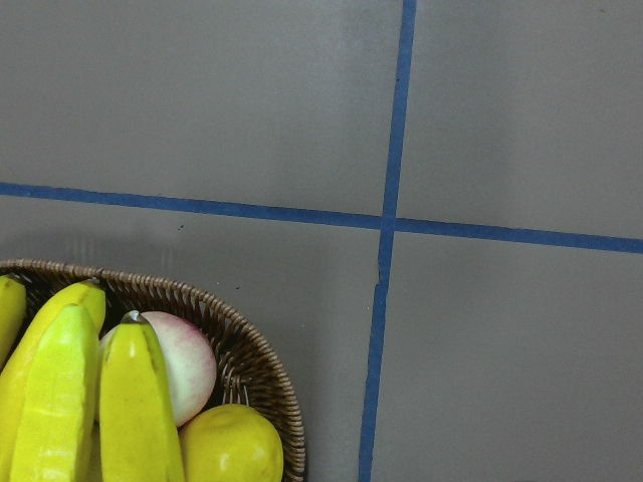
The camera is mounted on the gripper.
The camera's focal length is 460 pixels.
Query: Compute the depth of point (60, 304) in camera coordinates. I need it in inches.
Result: 11.6 in
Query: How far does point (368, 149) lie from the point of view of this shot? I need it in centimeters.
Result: 35.0 cm
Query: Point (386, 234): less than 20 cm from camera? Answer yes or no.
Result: no
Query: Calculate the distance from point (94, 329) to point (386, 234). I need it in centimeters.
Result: 20.4 cm
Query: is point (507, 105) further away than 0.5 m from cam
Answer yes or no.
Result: no
